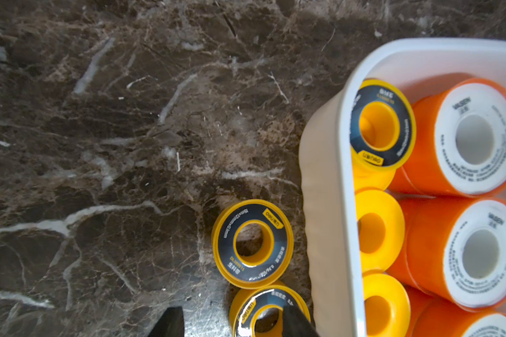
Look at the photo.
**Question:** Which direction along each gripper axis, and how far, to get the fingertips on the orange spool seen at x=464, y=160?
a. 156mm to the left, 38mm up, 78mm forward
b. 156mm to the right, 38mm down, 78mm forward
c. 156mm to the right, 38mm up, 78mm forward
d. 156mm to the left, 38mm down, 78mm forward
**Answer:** c.

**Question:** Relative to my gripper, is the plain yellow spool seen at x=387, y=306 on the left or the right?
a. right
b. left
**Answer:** a.

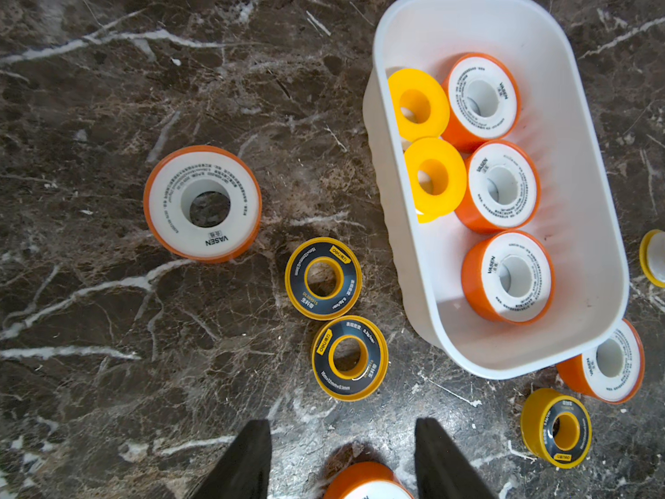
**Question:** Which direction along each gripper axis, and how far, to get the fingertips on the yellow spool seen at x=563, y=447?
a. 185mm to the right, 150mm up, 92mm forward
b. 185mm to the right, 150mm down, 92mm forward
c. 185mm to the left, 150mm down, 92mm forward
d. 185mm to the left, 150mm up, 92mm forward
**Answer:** b.

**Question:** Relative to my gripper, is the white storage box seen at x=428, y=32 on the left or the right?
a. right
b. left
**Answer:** a.

